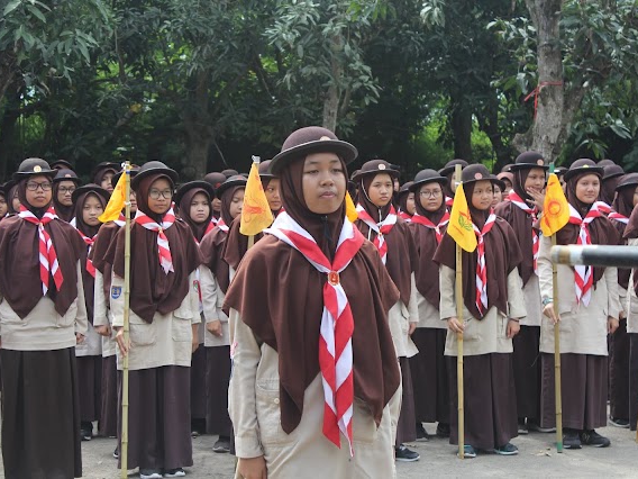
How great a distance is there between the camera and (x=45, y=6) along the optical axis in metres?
8.94

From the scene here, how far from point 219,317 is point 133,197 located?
156cm

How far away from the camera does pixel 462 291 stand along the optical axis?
337 inches

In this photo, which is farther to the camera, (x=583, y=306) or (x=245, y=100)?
(x=245, y=100)

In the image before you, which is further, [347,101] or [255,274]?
[347,101]

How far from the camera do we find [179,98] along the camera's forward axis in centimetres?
1558

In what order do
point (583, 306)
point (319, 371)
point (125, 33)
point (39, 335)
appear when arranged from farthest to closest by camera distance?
point (125, 33) → point (583, 306) → point (39, 335) → point (319, 371)

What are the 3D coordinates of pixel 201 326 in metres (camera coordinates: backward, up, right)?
(-10.07, -0.85, -1.15)

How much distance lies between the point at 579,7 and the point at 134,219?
6.40 metres

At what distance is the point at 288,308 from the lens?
396cm

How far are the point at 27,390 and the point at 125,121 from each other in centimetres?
891

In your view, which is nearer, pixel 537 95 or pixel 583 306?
pixel 583 306

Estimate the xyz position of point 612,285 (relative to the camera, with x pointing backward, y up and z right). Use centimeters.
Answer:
(-909, -40, 260)

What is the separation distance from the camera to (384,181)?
852 centimetres

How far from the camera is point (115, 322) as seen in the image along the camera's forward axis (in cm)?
777

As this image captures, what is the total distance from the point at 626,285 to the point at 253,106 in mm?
7245

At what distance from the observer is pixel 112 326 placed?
310 inches

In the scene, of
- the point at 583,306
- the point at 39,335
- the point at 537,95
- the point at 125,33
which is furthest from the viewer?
the point at 125,33

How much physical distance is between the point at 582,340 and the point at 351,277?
17.1ft

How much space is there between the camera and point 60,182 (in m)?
10.2

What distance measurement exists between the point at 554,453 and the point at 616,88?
17.5ft

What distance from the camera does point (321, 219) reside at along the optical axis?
162 inches

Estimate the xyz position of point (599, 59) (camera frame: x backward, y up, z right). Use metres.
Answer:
(-11.96, 2.10, 3.26)
